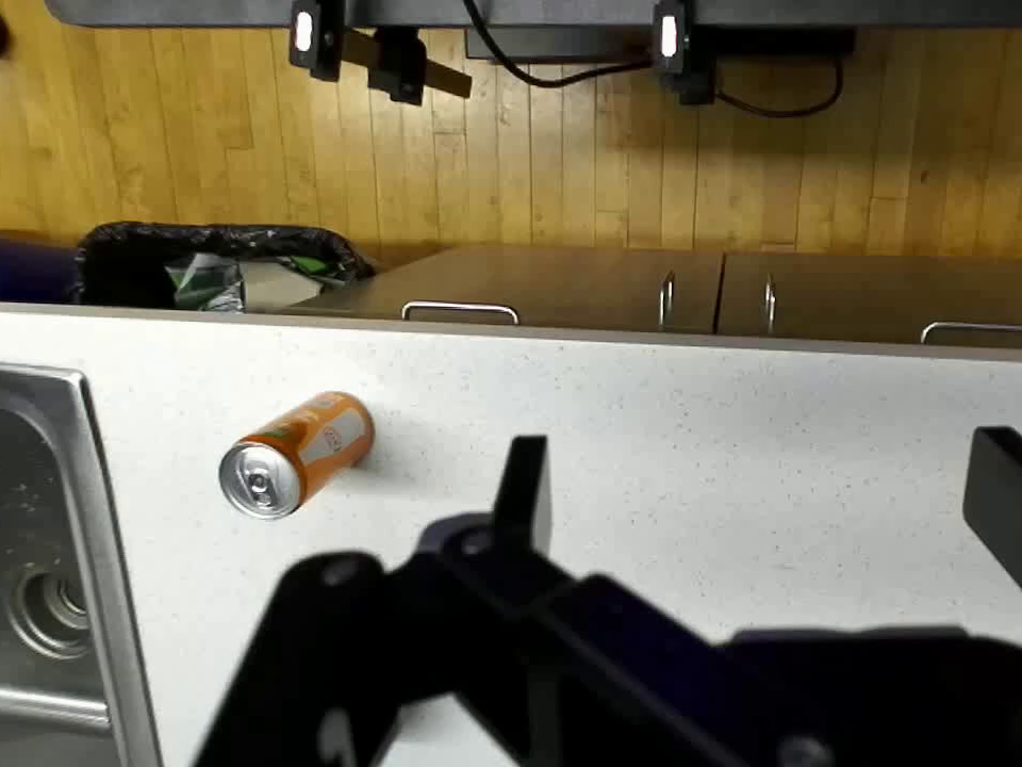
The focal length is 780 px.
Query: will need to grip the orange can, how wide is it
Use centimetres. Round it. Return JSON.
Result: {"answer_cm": 5}
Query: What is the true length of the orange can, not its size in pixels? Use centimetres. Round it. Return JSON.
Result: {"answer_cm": 11}
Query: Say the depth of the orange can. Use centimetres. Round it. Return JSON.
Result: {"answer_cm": 48}
